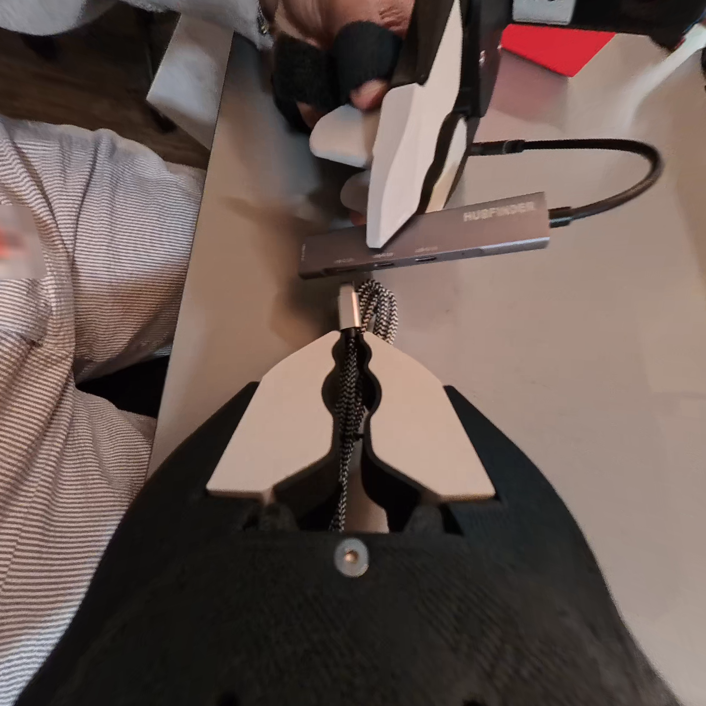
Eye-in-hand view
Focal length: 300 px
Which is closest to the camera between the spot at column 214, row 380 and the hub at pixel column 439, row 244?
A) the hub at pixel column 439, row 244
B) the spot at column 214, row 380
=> A) the hub at pixel column 439, row 244
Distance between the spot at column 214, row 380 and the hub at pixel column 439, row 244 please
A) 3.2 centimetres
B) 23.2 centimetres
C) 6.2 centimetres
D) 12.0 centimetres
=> D) 12.0 centimetres
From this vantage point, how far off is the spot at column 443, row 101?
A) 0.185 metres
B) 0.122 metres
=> B) 0.122 metres
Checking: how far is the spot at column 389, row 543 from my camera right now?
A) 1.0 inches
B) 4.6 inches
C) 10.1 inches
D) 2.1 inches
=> D) 2.1 inches
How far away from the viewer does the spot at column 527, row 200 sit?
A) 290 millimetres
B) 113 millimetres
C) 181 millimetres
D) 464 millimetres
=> B) 113 millimetres
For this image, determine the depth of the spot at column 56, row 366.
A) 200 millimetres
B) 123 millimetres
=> A) 200 millimetres
